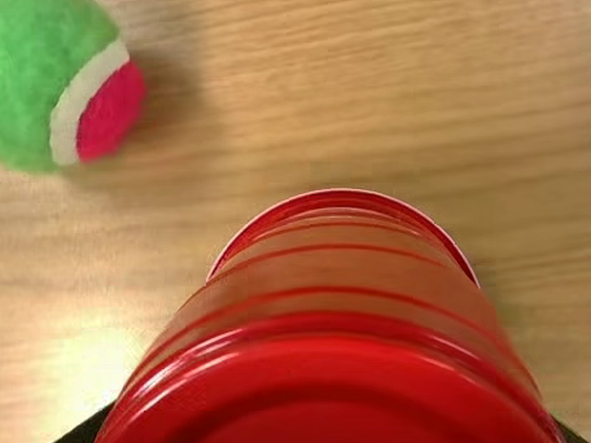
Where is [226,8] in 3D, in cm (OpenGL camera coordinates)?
(-2.8, 8.8, -20.9)

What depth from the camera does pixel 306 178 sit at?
204 millimetres

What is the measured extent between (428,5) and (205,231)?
12.9cm

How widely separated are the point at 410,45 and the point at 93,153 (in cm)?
12.8

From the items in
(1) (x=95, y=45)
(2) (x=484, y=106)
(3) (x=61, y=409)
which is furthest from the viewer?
(2) (x=484, y=106)

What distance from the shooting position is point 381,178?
202 mm

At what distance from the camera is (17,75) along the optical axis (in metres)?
0.15

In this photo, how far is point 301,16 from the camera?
0.21m

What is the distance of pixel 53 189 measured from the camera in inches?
8.41

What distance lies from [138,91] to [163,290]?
0.08 metres

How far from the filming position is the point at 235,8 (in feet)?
0.69

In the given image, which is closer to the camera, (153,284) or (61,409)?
(61,409)

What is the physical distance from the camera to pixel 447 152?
20.0cm

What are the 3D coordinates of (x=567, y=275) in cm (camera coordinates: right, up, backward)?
(10.8, -2.1, -19.4)

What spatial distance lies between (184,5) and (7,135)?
9.1 cm

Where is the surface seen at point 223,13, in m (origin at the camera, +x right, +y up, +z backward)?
(-0.029, 0.086, -0.209)

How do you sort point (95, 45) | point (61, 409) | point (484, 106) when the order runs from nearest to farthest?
point (61, 409), point (95, 45), point (484, 106)

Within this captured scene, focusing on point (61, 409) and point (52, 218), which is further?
point (52, 218)

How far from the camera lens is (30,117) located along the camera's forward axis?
15.8 cm

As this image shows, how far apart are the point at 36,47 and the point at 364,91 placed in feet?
0.38

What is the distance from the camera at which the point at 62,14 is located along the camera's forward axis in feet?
0.52

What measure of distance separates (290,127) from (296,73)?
22mm
